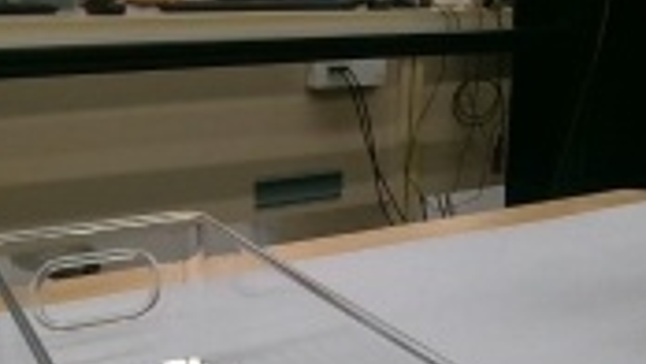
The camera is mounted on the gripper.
### Estimate the distance between the camera and the point at <128, 343>. Give it in feet. Leave out the unit.
1.2

### Who's farther from the camera here, the point at <27, 332> or the point at <310, 124>?
point at <310, 124>

### What's the camera's distance to the point at <68, 113>? Give it in feet. Leave out the unit.
4.8

